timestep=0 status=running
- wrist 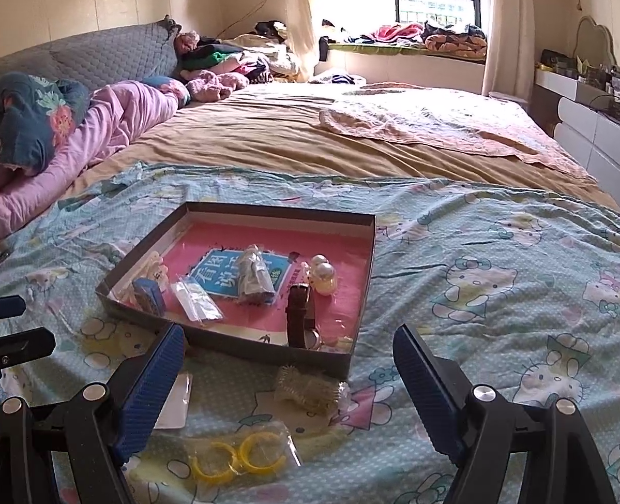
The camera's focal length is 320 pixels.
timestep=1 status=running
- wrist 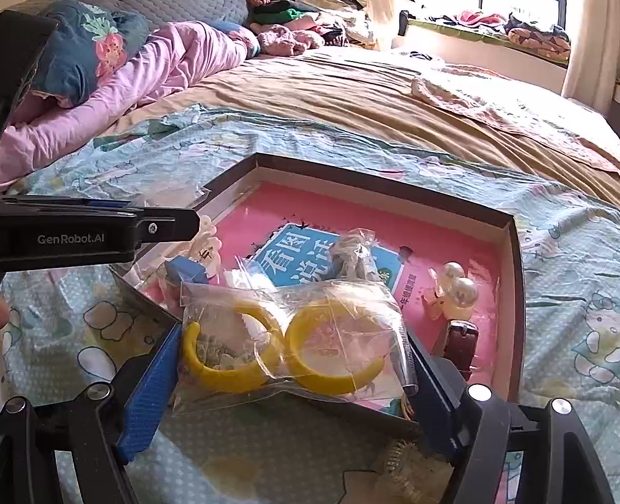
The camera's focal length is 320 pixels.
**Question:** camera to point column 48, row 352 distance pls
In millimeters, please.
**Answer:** About 180 millimeters.

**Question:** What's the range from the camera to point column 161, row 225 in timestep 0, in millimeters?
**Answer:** The depth is 434 millimeters.

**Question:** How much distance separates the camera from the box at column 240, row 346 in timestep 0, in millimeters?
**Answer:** About 273 millimeters.

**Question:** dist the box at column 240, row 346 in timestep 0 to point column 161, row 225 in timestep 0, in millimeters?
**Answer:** Just about 256 millimeters.

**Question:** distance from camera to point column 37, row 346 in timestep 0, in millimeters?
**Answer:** That's 131 millimeters.

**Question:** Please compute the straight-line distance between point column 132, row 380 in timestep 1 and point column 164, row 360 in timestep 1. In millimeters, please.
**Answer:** Looks like 16 millimeters.

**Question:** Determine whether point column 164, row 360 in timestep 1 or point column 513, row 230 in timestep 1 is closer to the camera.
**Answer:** Should be point column 164, row 360 in timestep 1.

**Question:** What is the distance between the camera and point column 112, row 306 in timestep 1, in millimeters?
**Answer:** Maybe 231 millimeters.

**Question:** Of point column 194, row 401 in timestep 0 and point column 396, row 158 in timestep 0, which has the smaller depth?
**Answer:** Pretty sure it's point column 194, row 401 in timestep 0.

